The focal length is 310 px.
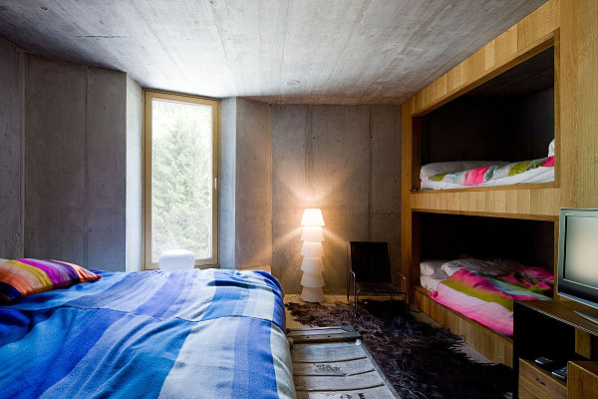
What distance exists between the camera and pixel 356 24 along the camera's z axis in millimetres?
2359

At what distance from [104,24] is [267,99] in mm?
2036

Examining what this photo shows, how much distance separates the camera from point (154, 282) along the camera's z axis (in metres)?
2.09

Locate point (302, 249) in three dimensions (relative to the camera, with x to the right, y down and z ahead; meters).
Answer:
(0.04, 0.65, 4.00)

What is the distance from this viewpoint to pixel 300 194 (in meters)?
4.30

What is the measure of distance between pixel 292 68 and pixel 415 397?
297 cm

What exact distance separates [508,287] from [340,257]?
2.02 meters

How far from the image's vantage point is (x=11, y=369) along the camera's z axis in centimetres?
106

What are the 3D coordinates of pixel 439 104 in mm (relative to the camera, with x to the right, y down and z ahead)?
(1561, -1061, 3461)

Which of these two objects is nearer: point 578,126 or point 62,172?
point 578,126

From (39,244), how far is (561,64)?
4340mm

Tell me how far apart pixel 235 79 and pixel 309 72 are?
2.72 feet

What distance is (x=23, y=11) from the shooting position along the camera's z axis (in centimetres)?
224

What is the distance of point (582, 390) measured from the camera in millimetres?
1345

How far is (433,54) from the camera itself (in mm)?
2828

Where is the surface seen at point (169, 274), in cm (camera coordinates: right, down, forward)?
(-96, 56, 232)

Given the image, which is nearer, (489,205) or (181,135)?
(489,205)

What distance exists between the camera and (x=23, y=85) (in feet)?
9.24

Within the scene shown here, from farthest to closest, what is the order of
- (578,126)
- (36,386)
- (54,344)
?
(578,126)
(54,344)
(36,386)

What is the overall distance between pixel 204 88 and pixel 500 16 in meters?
2.97

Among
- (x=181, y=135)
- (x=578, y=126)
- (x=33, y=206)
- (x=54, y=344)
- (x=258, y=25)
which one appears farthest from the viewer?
(x=181, y=135)

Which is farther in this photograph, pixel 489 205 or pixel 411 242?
pixel 411 242

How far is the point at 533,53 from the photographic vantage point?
222cm
